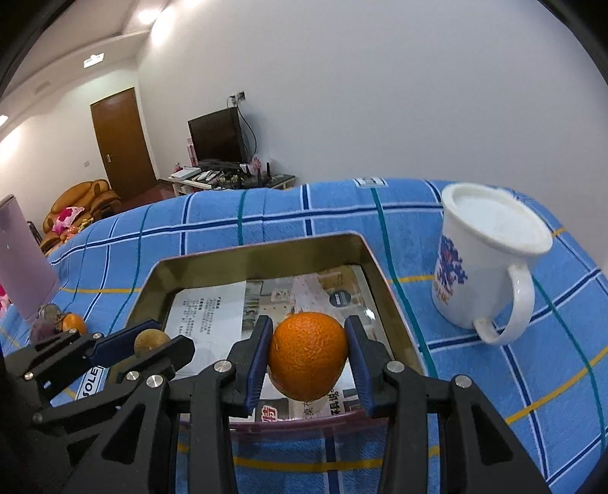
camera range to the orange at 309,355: 9.6 centimetres
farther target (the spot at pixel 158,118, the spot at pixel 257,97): The spot at pixel 158,118
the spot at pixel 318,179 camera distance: 137.4 centimetres
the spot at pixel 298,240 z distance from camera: 20.3 centimetres
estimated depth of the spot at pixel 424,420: 5.0 centimetres
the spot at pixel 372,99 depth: 88.0 centimetres
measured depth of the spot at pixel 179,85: 171.0 centimetres
